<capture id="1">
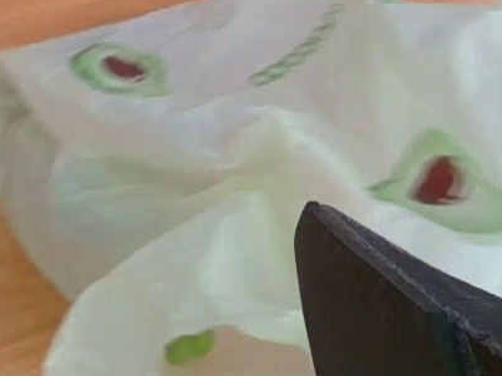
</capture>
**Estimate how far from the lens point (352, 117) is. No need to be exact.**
Roughly 0.32 m from the viewpoint.

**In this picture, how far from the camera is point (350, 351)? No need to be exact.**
Roughly 0.13 m from the viewpoint.

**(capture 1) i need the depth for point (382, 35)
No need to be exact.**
Looks like 0.32 m.

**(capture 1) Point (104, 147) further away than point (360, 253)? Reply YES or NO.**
YES

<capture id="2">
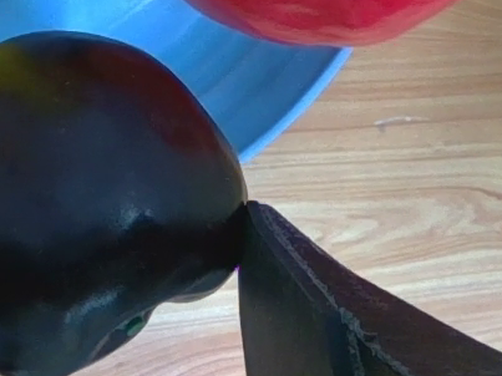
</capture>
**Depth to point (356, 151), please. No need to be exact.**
It's about 0.27 m away.

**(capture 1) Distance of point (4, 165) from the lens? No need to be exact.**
That's 0.43 m.

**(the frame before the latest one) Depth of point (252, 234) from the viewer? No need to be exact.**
Roughly 0.29 m from the viewpoint.

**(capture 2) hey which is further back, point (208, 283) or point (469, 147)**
It would be point (469, 147).

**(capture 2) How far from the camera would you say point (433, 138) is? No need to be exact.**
I'd estimate 0.28 m.

